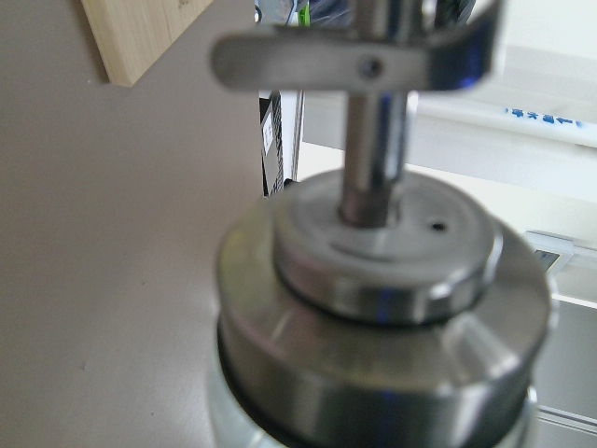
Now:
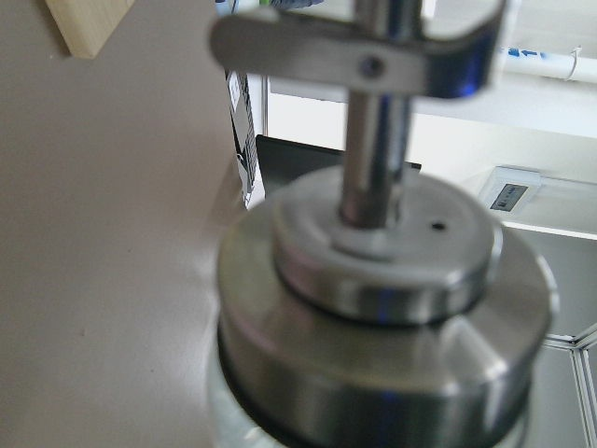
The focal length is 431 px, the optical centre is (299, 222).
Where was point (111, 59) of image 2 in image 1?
[149, 90]
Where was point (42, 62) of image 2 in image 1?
[79, 85]
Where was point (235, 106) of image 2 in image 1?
[267, 150]
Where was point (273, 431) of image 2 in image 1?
on the gripper
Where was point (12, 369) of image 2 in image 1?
[2, 399]
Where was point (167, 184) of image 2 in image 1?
[190, 219]
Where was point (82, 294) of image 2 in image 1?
[88, 325]
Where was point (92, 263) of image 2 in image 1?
[103, 293]
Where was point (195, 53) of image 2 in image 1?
[233, 93]
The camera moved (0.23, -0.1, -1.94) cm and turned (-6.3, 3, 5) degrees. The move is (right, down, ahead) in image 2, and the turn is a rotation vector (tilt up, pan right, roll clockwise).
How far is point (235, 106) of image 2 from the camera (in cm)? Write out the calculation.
Same point in image 1: (267, 150)
Lens distortion: small
With the camera's turn undone = (267, 150) rotated by (6.3, -3, -5) degrees = (235, 104)
Parallax in y = 104 - 106 = -2 px, too small to triangulate
Depth ≈ 88.4 cm
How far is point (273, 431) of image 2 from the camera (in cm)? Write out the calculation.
Same point in image 1: it moves with the camera, so can't triangulate
Depth ≈ 11.4 cm
